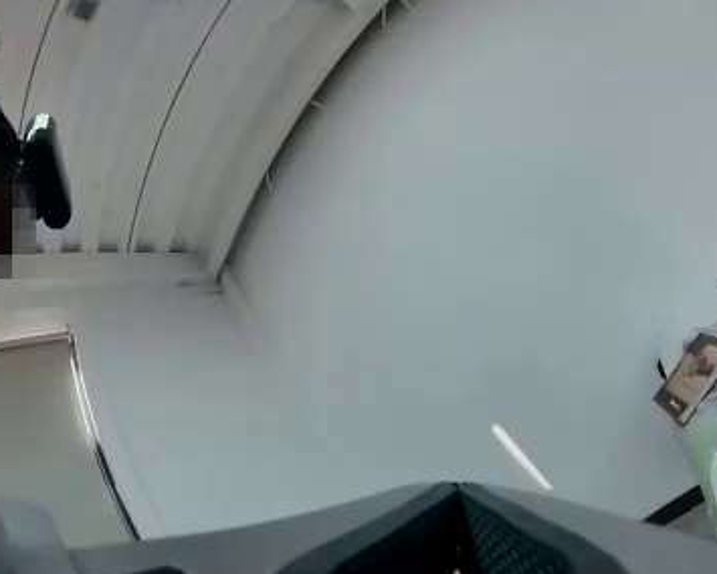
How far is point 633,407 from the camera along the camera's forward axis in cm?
66.2

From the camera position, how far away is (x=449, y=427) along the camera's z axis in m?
1.133

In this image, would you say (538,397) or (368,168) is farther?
(368,168)

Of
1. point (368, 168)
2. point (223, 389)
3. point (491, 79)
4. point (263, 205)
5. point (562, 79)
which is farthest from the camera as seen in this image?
point (263, 205)

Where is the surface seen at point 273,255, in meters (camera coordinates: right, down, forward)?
(-0.513, -0.191, 1.921)

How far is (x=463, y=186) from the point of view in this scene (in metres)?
1.109

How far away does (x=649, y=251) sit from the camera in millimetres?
661

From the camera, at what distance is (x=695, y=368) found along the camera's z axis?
1.315 ft

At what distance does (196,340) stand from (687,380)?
7.258ft

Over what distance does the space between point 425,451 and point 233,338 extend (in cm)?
137.8

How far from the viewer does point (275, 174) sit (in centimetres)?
192.3

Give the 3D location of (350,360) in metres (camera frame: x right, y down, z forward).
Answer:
(-0.049, 0.360, 1.503)

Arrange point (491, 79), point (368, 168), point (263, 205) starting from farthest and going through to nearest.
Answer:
point (263, 205), point (368, 168), point (491, 79)

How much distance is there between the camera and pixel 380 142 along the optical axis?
138.6 cm

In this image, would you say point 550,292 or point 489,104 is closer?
point 550,292

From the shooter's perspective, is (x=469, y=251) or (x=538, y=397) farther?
(x=469, y=251)

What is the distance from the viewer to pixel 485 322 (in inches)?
40.83

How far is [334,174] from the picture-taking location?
1.579 metres

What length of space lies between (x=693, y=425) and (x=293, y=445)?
172.3cm

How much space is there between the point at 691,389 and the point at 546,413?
0.543 metres

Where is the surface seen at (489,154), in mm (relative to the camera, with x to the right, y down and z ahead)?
(457, -511, 1037)

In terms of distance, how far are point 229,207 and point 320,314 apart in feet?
3.180

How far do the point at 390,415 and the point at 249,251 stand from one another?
142.3cm
